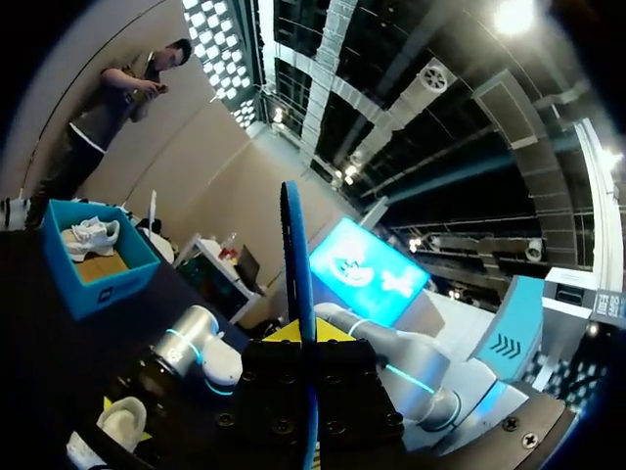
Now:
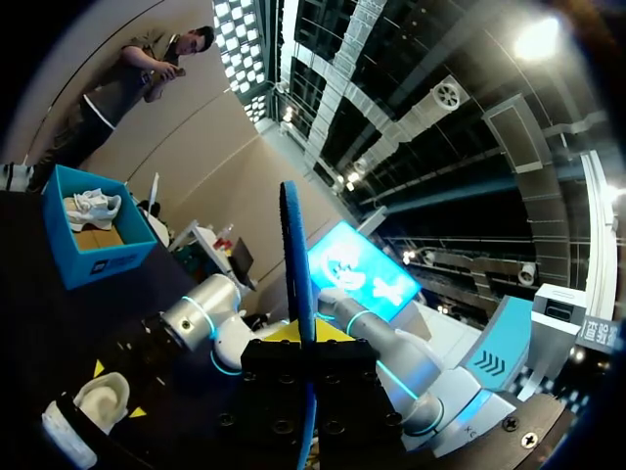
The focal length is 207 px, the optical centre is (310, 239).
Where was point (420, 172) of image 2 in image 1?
[417, 158]
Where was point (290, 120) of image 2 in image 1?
[280, 121]
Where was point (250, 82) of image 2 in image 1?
[237, 88]
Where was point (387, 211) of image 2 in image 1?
[389, 201]
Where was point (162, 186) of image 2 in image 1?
[161, 202]
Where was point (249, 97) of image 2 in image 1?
[238, 103]
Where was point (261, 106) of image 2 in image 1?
[250, 110]
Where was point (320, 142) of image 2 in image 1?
[313, 139]
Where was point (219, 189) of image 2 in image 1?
[218, 199]
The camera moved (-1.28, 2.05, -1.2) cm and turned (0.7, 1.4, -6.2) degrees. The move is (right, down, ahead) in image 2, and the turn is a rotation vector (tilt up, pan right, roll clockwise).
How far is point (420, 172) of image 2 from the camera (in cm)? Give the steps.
Match in image 1: (417, 158)
Lens distortion: too large to triangulate
Depth by eye: about 469.4 cm
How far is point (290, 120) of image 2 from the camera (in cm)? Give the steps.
Match in image 1: (280, 121)
Lens distortion: too large to triangulate
Depth by eye: about 670.6 cm
